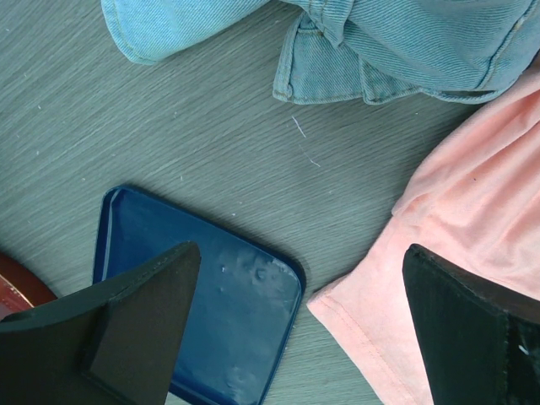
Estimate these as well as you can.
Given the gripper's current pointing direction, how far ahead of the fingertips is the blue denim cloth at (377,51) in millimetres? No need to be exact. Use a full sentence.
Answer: The blue denim cloth at (377,51) lies ahead of the gripper tips, along the gripper axis, by 85 mm.
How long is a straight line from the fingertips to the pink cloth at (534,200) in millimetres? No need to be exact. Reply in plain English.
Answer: Straight-line range from the fingertips to the pink cloth at (534,200): 148 mm.
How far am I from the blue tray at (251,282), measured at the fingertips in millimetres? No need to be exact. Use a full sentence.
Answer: The gap between the jaw tips and the blue tray at (251,282) is about 153 mm.
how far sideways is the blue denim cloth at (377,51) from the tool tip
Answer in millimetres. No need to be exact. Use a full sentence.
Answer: The lateral shift required before the jaws line up with the blue denim cloth at (377,51) is 38 mm to the right.
